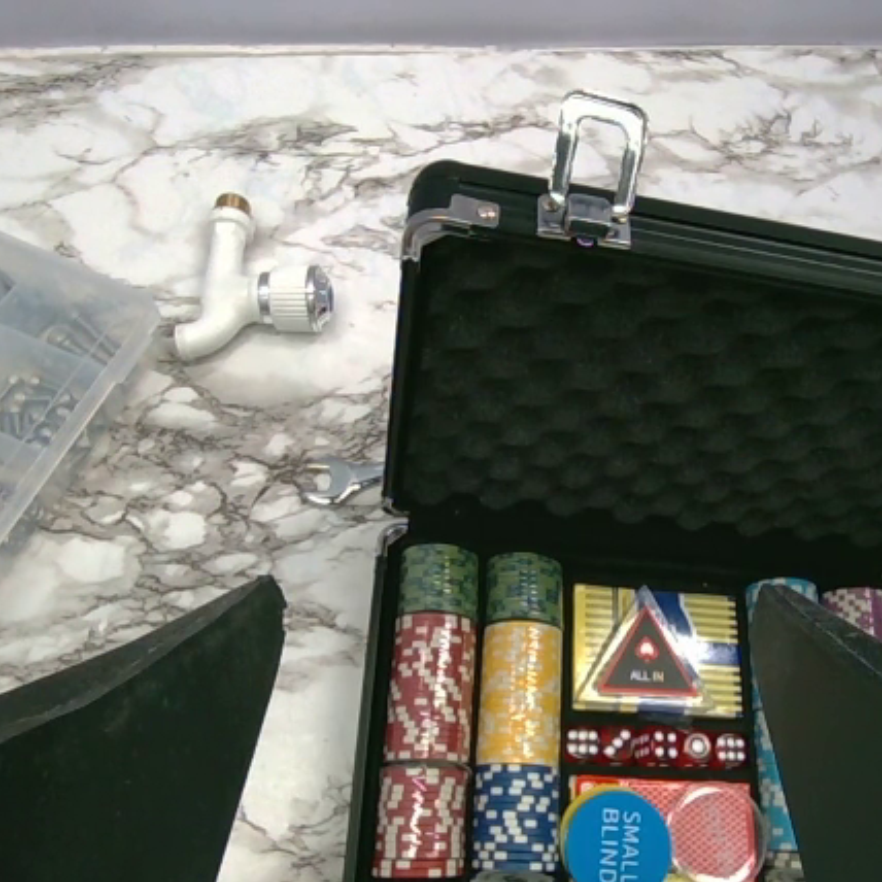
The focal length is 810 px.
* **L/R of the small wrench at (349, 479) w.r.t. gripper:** left
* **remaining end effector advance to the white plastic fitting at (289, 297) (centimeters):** 29.7
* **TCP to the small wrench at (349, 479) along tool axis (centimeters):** 21.7
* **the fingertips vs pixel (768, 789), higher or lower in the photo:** higher
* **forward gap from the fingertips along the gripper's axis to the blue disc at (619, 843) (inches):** 1.4
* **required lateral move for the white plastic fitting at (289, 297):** left
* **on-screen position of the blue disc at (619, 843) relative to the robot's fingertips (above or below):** below
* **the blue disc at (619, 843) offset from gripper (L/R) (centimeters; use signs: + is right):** 3.8
